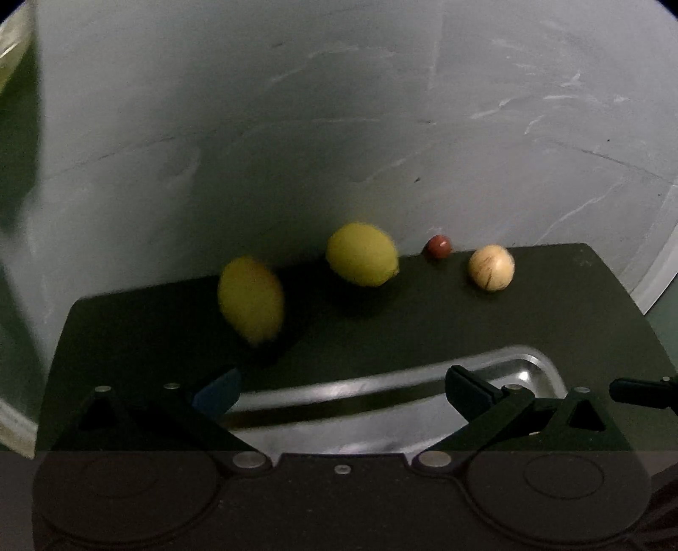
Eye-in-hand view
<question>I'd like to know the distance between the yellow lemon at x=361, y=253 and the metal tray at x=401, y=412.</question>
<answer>around 12.3 cm</answer>
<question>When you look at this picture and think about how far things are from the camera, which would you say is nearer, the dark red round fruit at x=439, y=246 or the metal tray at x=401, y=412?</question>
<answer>the metal tray</answer>
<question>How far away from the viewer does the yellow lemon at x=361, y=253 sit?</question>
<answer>around 24.8 cm</answer>
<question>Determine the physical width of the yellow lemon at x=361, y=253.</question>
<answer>around 6.0 cm</answer>
